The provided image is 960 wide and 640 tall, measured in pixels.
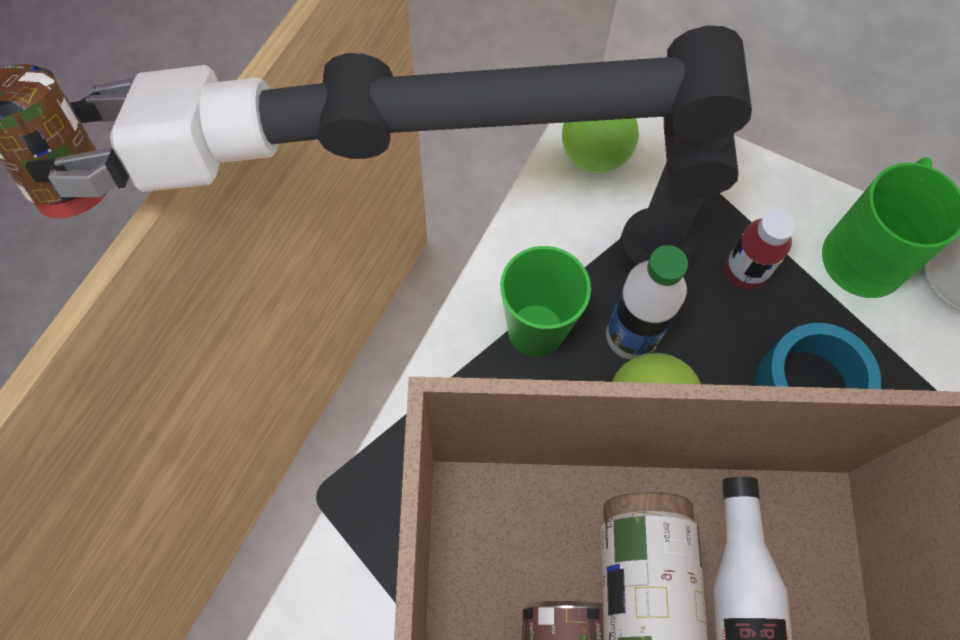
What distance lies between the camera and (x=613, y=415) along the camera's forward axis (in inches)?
25.24

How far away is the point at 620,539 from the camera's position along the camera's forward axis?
673 mm

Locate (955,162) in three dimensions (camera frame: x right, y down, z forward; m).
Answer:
(0.543, -0.180, 1.001)

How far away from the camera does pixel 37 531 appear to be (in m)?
0.804

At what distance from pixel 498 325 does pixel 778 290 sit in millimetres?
281

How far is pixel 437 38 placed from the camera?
70.10 inches

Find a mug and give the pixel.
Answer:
(908, 214)

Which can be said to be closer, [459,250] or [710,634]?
[710,634]

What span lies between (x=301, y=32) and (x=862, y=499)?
66.8 cm

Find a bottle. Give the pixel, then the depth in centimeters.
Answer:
(648,303), 72.8 centimeters

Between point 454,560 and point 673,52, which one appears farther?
point 454,560

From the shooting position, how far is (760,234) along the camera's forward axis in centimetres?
79.6

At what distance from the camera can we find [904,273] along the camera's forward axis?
81.7 centimetres

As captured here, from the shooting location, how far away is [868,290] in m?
0.856

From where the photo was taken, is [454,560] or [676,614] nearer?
[676,614]

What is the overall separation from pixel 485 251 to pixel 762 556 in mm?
383

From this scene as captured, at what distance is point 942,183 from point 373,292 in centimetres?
88.0

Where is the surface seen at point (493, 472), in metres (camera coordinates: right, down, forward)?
(0.012, 0.138, 0.795)

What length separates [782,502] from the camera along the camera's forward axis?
2.591ft
